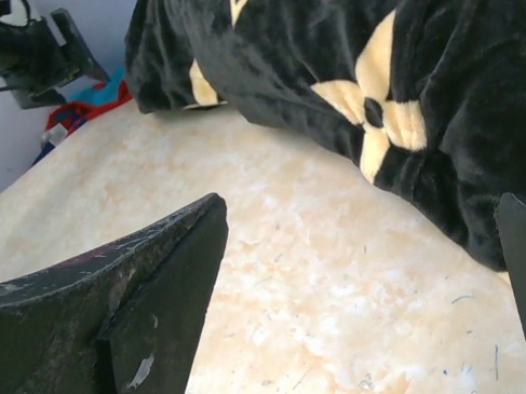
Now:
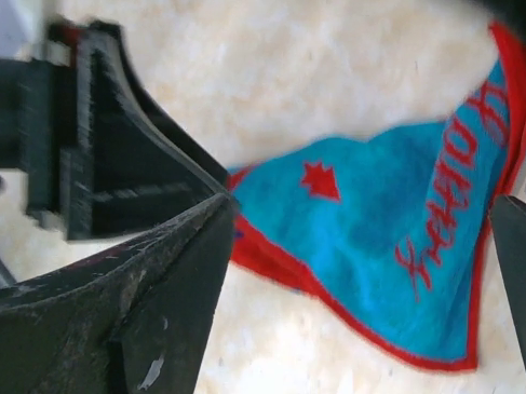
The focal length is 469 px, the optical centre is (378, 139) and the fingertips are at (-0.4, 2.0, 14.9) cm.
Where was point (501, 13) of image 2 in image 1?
[433, 215]
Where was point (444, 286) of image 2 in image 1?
out of view
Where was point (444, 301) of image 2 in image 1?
out of view
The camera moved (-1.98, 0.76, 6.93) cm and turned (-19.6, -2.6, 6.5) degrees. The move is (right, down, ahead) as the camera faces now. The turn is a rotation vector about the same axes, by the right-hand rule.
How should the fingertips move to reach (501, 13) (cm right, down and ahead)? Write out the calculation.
Match in image 1: (433, 215)
Lens distortion: small
Corrected for the turn = (433, 215) rotated by (19.6, 2.6, -6.5) degrees = (454, 45)
Parallax in x = 454 - 501 = -47 px
Pixels from centre = 454 - 378 = 76 px
Depth = (focal length * move right - pixels from centre * move ahead) / parallax = (469 * (-1.98) - 76 * 6.93) / (-47) = (-928.62 - 526.68) / (-47) = -1455.3 / (-47) = 31.0 cm
Right of the camera = (x - centre x) * depth / focal length = (501 - 378) * 31.0 / 469 = 8.1 cm
Down from the camera = (y - centre y) * depth / focal length = (13 - 139) * 31.0 / 469 = -8.3 cm
From the fingertips = (right, down, depth) - fingertips = (8.1, -8.3, 31.0) - (-0.4, 2.0, 14.9) = (8.5, -10.3, 16.1) cm
Between the fingers? no
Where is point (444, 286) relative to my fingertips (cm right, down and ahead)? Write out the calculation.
Match in image 1: out of view, so can't triangulate
Estimated depth: about 29.0 cm
Right of the camera = (x - centre x) * depth / focal length = (444 - 378) * 29.0 / 469 = 4.1 cm
Down from the camera = (y - centre y) * depth / focal length = (286 - 139) * 29.0 / 469 = 9.1 cm
From the fingertips = (right, down, depth) - fingertips = (4.1, 9.1, 29.0) - (-0.4, 2.0, 14.9) = (4.5, 7.1, 14.1) cm
Between the fingers? no
